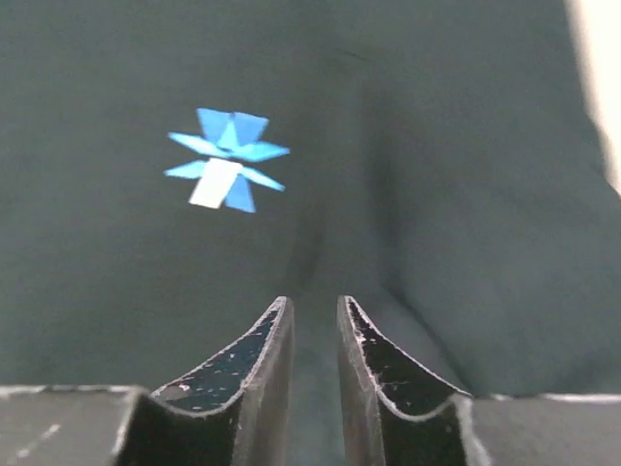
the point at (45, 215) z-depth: 0.236 m
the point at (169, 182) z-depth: 0.239 m
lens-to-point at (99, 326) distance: 0.244 m
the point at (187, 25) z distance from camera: 0.232 m
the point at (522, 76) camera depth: 0.248 m
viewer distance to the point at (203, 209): 0.242 m
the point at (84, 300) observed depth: 0.242 m
